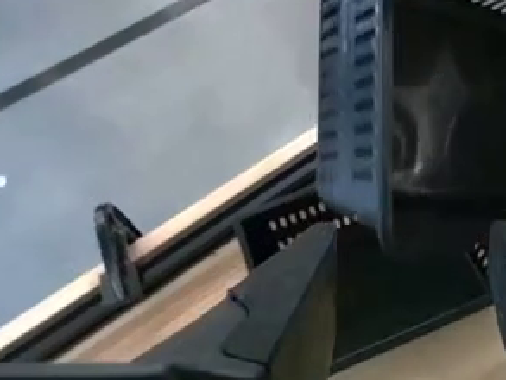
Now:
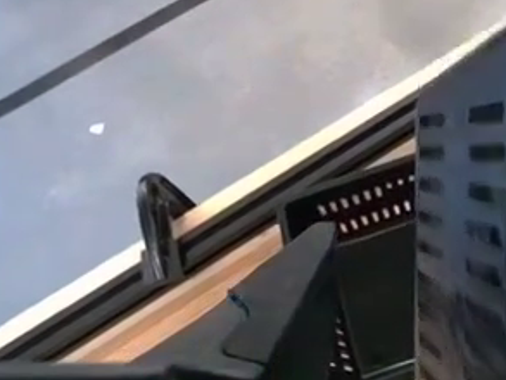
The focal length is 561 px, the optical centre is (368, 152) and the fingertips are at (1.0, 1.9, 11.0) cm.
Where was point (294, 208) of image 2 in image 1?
[249, 224]
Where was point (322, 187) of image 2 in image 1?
[275, 203]
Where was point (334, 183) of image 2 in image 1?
[285, 200]
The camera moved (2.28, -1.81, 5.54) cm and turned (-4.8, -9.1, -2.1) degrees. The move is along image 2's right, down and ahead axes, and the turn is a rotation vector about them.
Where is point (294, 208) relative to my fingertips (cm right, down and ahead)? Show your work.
Match in image 1: (249, 224)
Lens distortion: small
With the camera's turn undone = (249, 224) rotated by (4.8, 9.1, 2.1) degrees = (339, 173)
Shift in x = 339 − 294 = 45 px
Pixels from centre = 339 − 368 = -29 px
Depth = (focal length × move right − pixels from centre × move ahead) ÷ shift = (561 × 2.28 − (-29) × 5.54) ÷ 45 = (1279.08 − (-160.66)) ÷ 45 = 1439.74 ÷ 45 = 32.0 cm
Right of the camera = (x − centre x) × depth ÷ focal length = (294 − 368) × 32.0 ÷ 561 = -4.2 cm
Down from the camera = (y − centre y) × depth ÷ focal length = (208 − 152) × 32.0 ÷ 561 = 3.2 cm
Offset = (right, down, depth) − fingertips = (-4.2, 3.2, 32.0) − (1.0, 1.9, 11.0) = (-5.2, 1.3, 21.0) cm
Between the fingers? no
